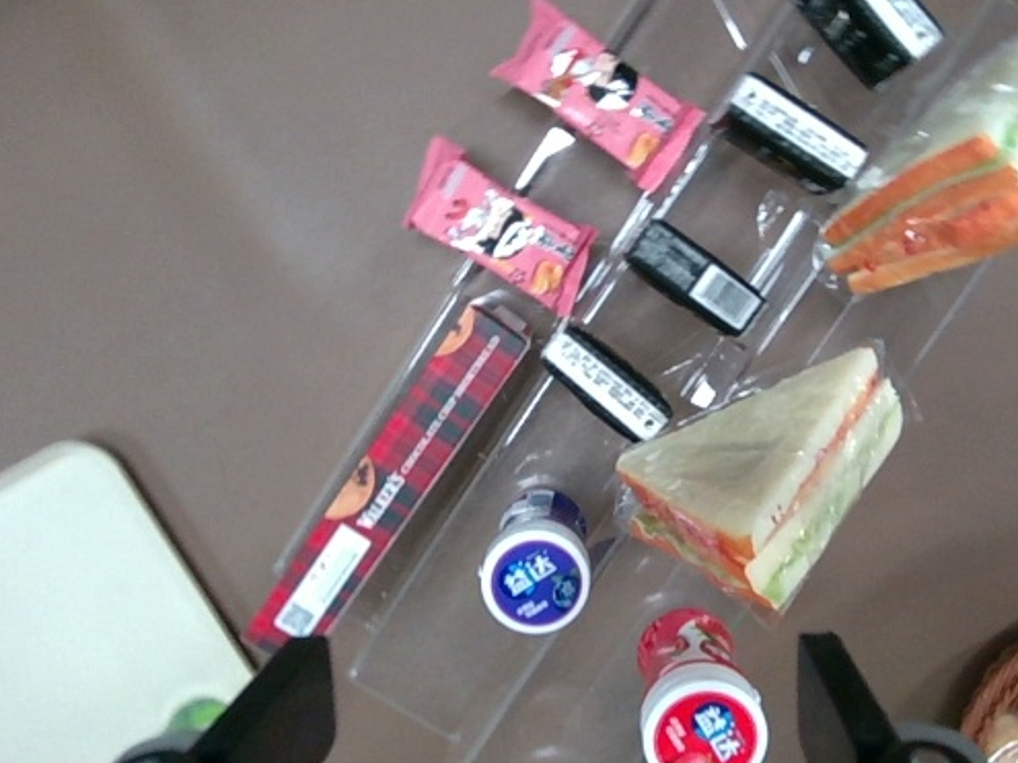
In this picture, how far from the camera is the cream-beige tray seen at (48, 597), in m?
0.560 m
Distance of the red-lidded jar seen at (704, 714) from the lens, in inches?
13.4 in
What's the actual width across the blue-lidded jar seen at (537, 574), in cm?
5.3 cm
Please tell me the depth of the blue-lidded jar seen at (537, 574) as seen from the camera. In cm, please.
39.4 cm
